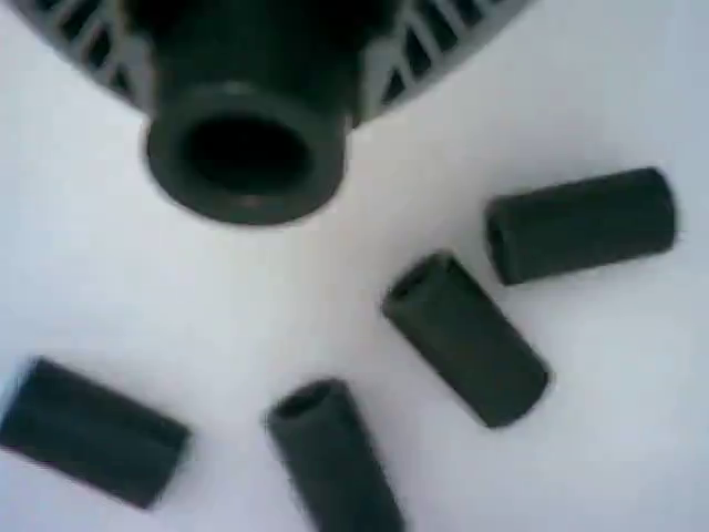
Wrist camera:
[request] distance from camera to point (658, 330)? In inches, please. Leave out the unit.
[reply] 8.5
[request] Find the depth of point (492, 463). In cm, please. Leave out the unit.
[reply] 21.0
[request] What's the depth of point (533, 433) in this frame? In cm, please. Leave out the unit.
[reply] 21.1
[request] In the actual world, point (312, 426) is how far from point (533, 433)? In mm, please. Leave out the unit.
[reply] 92
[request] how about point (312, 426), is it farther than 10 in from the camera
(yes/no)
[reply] no
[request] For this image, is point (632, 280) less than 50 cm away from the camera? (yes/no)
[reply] yes
